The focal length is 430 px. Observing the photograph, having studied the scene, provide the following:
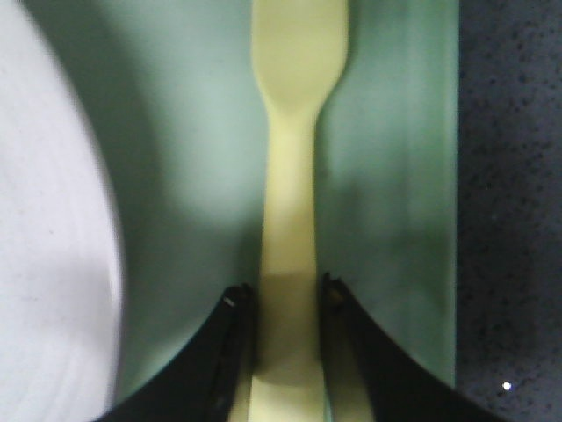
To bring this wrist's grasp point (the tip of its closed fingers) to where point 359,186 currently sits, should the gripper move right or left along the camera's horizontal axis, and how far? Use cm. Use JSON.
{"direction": "right", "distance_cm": 1.9}

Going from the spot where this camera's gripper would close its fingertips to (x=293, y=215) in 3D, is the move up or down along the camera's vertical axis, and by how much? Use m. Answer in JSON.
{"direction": "up", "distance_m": 0.028}

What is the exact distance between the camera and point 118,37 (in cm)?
11.5

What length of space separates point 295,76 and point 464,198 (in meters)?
0.058

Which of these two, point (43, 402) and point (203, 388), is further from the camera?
point (43, 402)

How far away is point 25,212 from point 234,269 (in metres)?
0.060

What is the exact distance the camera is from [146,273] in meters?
0.125

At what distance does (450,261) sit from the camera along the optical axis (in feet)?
0.382

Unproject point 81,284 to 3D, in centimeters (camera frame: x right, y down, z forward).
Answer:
(-5.6, 2.4, 12.3)

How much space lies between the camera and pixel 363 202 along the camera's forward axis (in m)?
0.120

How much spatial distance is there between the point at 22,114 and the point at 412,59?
0.104 m

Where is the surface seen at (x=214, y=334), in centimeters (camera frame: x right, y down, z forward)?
(-1.3, 2.7, 8.8)

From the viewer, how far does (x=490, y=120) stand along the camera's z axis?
118 millimetres

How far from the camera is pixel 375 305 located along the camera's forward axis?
12.4cm

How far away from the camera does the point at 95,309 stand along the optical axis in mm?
118

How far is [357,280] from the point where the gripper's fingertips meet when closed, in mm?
23

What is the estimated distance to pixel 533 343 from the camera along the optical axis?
126mm

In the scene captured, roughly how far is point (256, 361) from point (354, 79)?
76mm

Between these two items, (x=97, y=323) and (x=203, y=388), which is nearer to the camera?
(x=203, y=388)

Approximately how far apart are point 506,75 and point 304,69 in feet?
0.179

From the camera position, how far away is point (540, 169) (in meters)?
0.119

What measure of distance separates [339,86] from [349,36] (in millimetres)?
13

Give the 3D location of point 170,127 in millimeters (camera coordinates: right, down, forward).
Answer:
(-29, -20, 118)

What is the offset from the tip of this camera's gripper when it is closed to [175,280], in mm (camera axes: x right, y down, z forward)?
(-33, -9, 8)

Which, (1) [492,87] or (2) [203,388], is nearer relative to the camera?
(2) [203,388]
